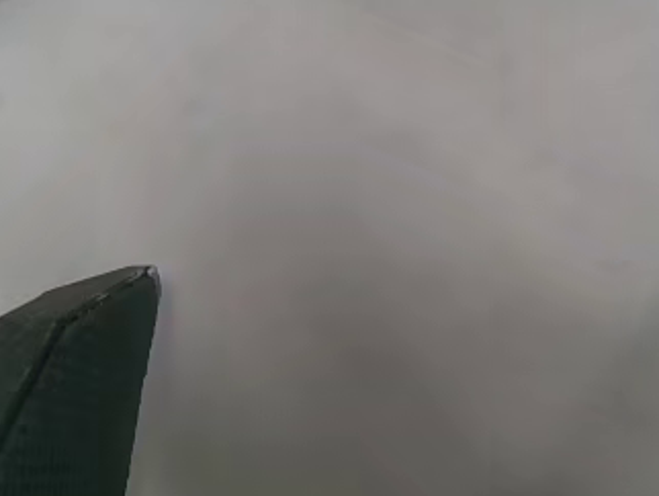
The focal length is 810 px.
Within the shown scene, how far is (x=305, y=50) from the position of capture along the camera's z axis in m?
0.123

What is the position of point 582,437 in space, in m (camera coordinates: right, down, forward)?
(0.030, 0.022, 0.096)

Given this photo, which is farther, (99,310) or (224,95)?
(224,95)

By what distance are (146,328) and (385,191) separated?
37 mm

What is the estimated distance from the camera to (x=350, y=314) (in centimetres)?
10.5

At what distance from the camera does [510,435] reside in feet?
0.317

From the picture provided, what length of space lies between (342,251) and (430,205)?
14 mm

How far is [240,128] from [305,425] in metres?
0.044

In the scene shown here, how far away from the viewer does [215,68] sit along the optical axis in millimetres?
123

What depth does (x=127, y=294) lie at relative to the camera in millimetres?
93

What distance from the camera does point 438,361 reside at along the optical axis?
10.1 cm

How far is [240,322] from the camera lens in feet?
0.345

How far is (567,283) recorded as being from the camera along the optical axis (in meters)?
0.104

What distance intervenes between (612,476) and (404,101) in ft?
0.190

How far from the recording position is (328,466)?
0.096m

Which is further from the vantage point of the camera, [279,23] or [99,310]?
[279,23]

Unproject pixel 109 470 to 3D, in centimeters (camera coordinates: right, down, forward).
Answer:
(-2.2, 2.2, 8.2)

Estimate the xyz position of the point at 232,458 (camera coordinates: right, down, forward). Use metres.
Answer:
(-0.011, 0.025, 0.098)

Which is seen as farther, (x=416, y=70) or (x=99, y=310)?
(x=416, y=70)

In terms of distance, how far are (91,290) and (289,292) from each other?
2.7 centimetres

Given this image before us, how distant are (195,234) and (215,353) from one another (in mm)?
17
